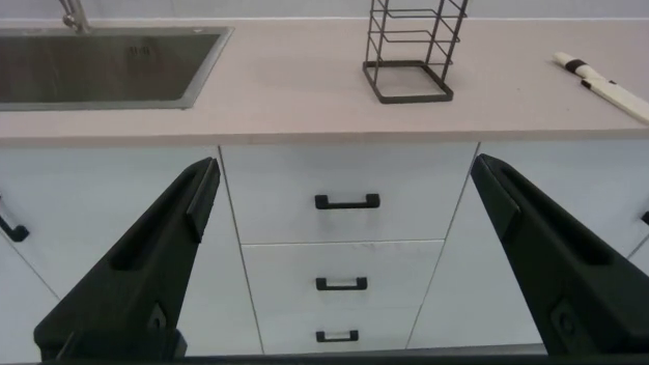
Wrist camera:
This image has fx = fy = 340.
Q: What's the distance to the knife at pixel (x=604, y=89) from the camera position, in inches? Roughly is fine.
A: 22
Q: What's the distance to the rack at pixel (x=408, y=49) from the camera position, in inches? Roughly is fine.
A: 29
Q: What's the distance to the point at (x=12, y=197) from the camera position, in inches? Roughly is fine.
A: 20
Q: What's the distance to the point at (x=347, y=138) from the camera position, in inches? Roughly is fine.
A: 18
